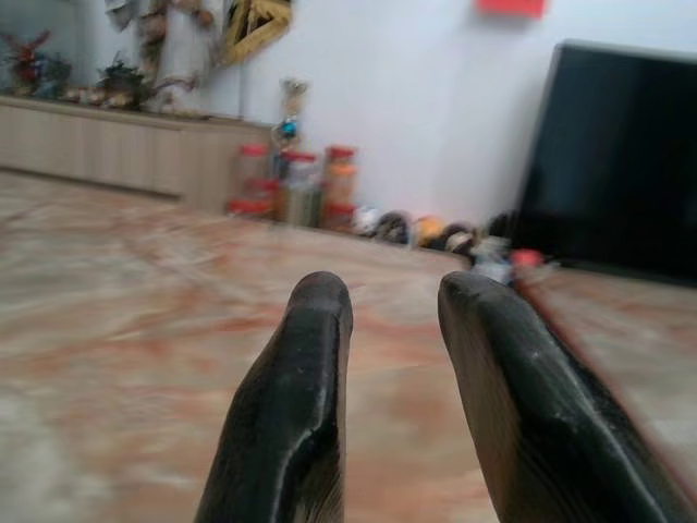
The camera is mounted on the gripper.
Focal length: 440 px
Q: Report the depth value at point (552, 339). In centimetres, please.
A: 7 centimeters
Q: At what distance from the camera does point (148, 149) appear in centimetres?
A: 100 centimeters
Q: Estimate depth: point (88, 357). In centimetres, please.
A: 32 centimeters
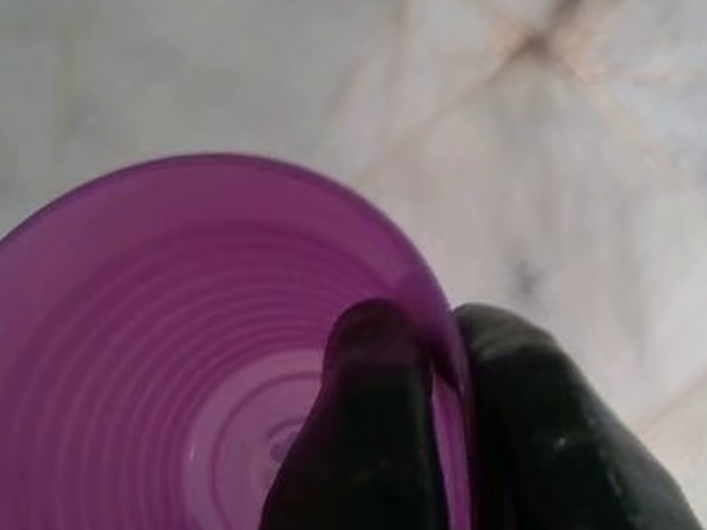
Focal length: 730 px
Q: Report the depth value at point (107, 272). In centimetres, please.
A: 12 centimeters
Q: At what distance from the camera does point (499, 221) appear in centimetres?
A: 64 centimeters
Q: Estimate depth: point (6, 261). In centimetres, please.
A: 11 centimeters
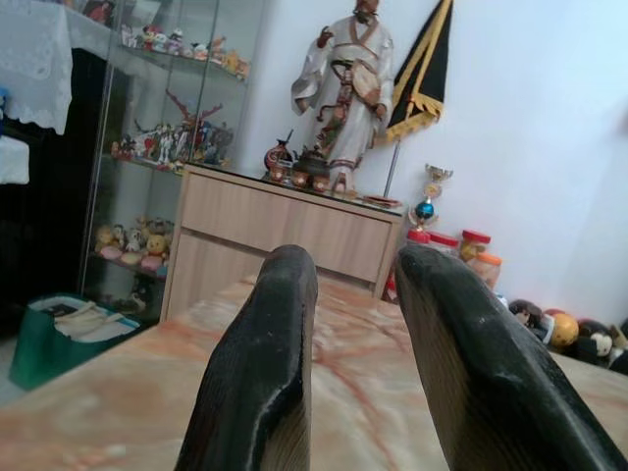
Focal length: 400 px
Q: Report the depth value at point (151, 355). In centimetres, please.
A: 43 centimeters
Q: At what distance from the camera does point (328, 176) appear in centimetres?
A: 108 centimeters
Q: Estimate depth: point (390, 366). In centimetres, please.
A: 54 centimeters
